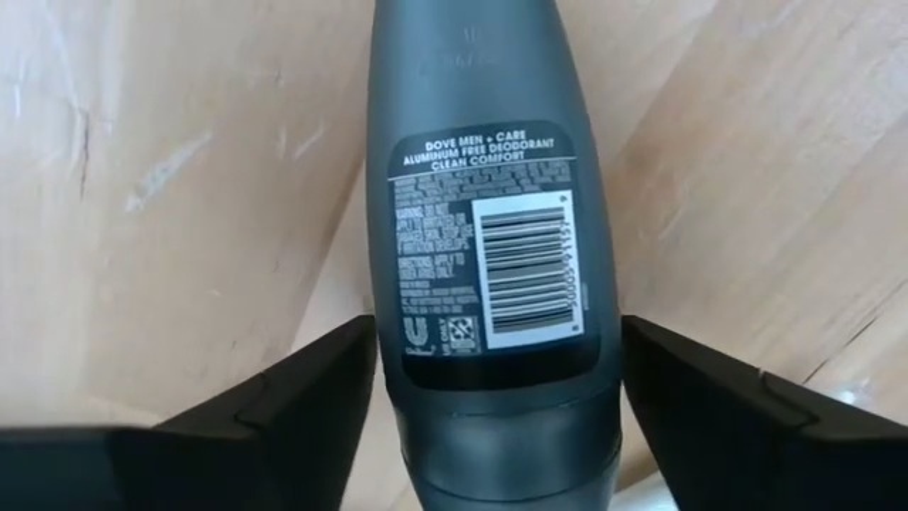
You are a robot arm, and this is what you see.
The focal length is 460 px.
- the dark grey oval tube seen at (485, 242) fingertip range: 49 millimeters.
